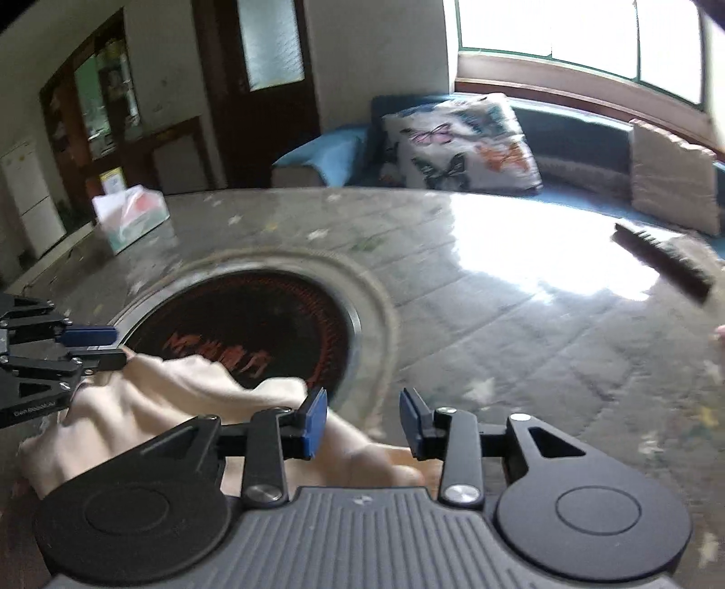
The depth of the point at column 180, row 407 is 0.18 m.
From the viewpoint of this photo, the point at column 556, row 134 is 1.26 m away.
The distance from the camera to the point at column 431, row 243 comes out to 0.34 m.
From the point at column 556, row 134 to the point at column 474, row 156 it is 0.54 m.
